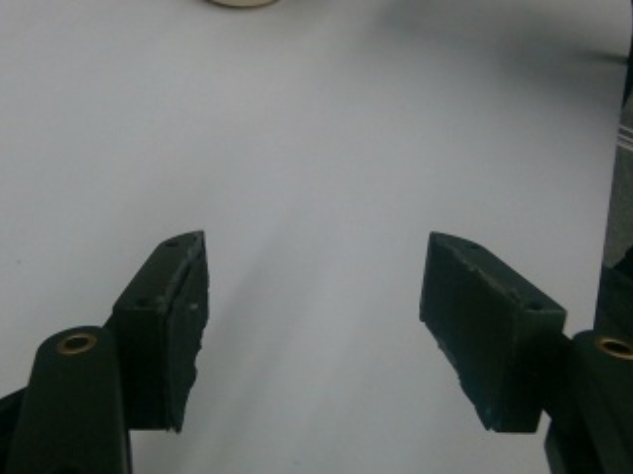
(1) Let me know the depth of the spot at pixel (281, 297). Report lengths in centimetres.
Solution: Around 23.8cm
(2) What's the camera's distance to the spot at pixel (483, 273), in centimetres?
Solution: Around 8.2cm
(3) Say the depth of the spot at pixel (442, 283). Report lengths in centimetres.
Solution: Around 9.6cm
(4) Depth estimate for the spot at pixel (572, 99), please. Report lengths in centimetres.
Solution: Around 35.8cm
